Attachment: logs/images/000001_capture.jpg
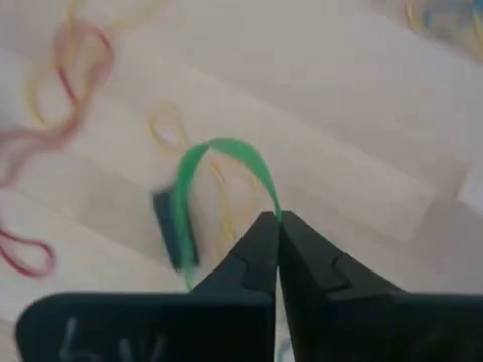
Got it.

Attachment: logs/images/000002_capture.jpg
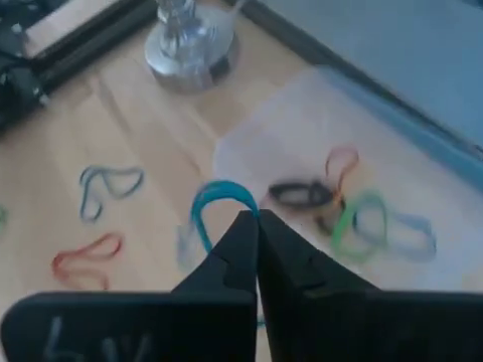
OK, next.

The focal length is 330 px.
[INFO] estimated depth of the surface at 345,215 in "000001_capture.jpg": 24.2 cm
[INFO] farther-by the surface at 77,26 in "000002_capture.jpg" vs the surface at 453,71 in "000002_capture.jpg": 13.3 cm
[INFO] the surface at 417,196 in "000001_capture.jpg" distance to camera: 24.2 cm
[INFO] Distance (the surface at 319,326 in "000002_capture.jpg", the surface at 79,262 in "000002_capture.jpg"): 35.9 cm
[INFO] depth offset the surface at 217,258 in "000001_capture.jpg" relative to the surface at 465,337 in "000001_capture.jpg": 20.9 cm
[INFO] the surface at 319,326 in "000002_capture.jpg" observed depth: 5.6 cm
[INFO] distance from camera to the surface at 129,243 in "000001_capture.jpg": 24.3 cm
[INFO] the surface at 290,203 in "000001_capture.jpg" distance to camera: 24.2 cm
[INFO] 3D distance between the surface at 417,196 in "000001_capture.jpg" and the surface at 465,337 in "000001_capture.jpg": 23.2 cm
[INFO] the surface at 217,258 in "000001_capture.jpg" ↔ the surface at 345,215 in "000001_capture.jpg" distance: 10.0 cm
